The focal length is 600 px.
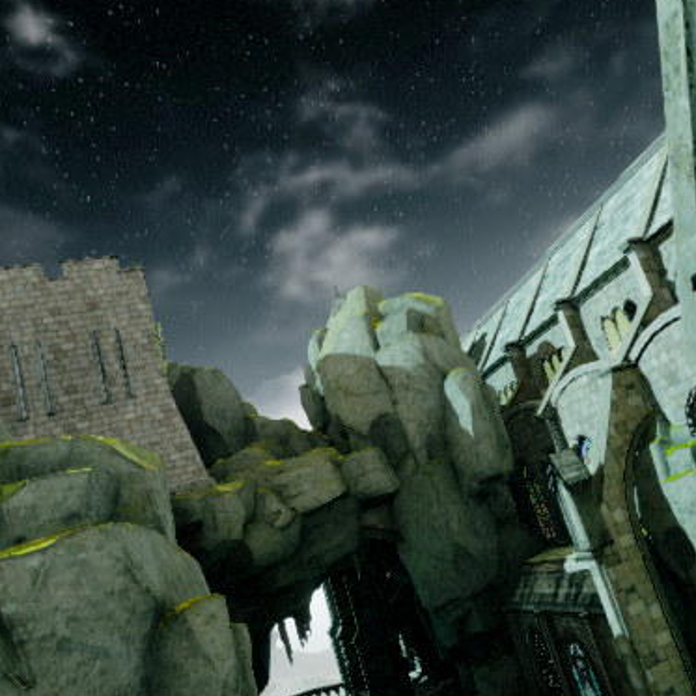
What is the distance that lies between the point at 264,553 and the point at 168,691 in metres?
9.83

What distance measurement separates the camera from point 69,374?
29528 millimetres

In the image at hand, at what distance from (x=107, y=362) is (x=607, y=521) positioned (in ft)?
76.1

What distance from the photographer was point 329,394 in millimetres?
32317

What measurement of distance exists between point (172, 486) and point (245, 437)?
12.6 m

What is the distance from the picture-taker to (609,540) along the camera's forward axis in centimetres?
1876

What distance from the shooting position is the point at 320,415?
4154 centimetres

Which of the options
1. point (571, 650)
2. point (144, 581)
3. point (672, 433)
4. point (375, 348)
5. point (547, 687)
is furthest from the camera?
point (375, 348)

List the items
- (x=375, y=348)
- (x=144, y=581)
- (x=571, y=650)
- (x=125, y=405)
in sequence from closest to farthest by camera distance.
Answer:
(x=144, y=581), (x=571, y=650), (x=125, y=405), (x=375, y=348)

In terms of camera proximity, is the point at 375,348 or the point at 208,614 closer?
the point at 208,614

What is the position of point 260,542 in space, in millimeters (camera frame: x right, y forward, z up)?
(-3376, 24965, -8004)

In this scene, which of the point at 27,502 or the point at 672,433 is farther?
the point at 672,433

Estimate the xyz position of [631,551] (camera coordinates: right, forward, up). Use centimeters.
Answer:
(973, 1882, -699)

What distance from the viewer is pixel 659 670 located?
17494 millimetres

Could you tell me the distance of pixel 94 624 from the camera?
1488cm

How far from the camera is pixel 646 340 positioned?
20.7 m

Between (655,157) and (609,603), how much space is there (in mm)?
21407

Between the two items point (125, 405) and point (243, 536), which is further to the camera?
point (125, 405)

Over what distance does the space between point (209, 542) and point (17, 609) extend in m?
7.93

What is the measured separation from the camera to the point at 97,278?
3144cm

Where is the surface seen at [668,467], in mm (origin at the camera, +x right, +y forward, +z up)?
(11395, 19415, -4252)

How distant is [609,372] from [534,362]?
12.6 metres

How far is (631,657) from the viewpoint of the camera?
693 inches
